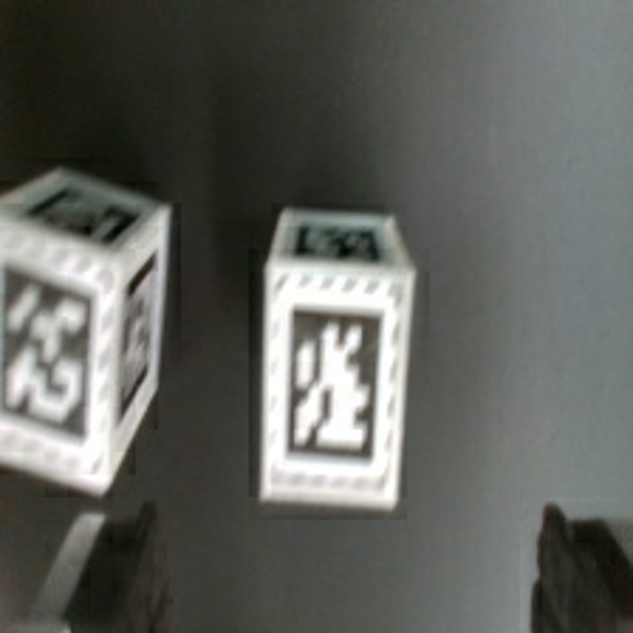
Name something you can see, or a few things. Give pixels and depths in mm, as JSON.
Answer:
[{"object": "centred cube", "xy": [343, 360], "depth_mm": 98}]

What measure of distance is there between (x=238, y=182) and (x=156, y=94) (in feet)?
0.080

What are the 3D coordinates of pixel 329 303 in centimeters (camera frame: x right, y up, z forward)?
(0.2, 0.1, 9.6)

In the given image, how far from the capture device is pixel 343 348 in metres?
0.098

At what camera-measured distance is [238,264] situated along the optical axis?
0.411ft

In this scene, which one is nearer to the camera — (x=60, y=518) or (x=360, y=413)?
(x=360, y=413)

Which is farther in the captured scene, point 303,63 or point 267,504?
point 267,504

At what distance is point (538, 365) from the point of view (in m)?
0.131

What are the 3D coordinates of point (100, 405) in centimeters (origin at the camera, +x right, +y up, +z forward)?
(-4.9, -1.2, 9.9)

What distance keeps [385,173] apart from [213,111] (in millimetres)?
47

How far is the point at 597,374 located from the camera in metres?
0.131

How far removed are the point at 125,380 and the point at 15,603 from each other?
77 millimetres

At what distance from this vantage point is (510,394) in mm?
132

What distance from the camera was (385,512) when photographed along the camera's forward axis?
0.455ft

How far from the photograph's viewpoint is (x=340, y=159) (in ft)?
0.396

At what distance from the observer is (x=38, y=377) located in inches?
3.88

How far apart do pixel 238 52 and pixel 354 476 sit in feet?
0.221
